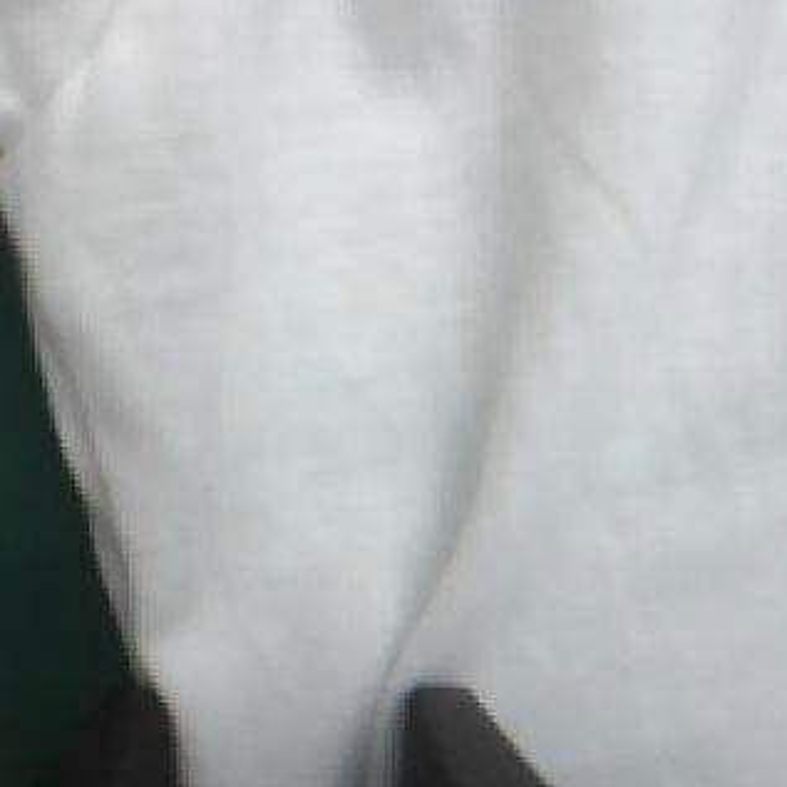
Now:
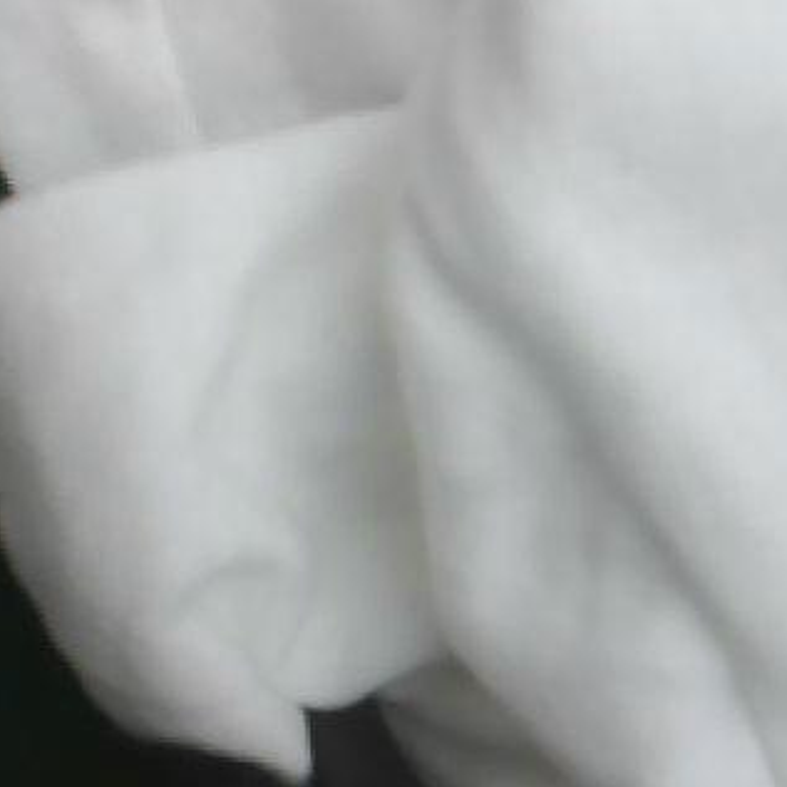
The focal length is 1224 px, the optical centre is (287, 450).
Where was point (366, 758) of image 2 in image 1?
on the gripper
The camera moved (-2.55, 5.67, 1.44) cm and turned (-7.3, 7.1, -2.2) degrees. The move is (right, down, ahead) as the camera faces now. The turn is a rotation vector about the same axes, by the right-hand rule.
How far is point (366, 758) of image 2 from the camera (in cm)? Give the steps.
In image 1: it moves with the camera, so can't triangulate
Depth: about 9.9 cm
